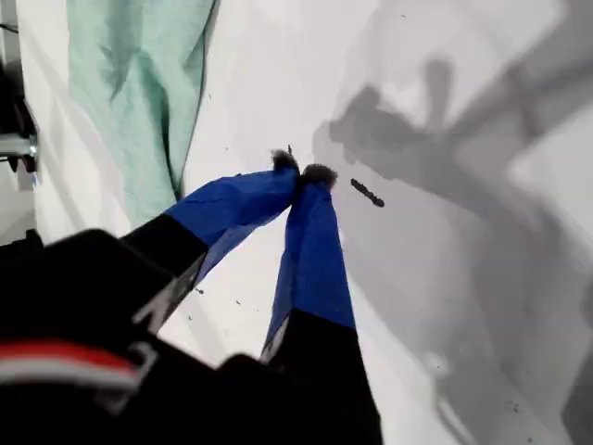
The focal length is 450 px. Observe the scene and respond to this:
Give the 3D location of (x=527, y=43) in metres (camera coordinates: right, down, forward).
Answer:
(0.064, -0.049, 0.126)

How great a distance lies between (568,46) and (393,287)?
0.10 meters

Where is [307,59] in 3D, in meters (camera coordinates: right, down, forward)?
(0.006, -0.067, 0.188)

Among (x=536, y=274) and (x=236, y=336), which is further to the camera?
(x=236, y=336)

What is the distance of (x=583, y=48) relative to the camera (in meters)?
0.12

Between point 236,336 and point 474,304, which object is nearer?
point 474,304

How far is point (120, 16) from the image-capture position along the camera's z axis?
26.6 cm

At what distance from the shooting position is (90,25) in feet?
0.91

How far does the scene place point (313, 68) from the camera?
0.19 metres

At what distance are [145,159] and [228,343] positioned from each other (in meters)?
0.14

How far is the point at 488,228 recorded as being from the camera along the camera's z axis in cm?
14.8

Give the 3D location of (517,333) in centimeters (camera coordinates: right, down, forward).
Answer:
(7.3, 3.6, 15.0)

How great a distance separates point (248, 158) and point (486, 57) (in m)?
0.13

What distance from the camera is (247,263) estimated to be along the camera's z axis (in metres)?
0.26

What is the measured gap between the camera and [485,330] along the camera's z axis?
158 millimetres

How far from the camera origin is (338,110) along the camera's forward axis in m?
0.18

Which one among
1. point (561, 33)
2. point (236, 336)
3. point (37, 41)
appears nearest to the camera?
point (561, 33)

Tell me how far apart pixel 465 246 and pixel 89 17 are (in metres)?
0.26

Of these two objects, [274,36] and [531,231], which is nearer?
[531,231]

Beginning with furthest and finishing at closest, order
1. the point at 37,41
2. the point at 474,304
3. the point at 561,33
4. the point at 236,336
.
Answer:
the point at 37,41 > the point at 236,336 > the point at 474,304 > the point at 561,33

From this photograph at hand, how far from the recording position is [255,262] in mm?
255

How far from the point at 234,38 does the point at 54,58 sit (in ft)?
0.92

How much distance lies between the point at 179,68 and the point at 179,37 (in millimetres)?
16
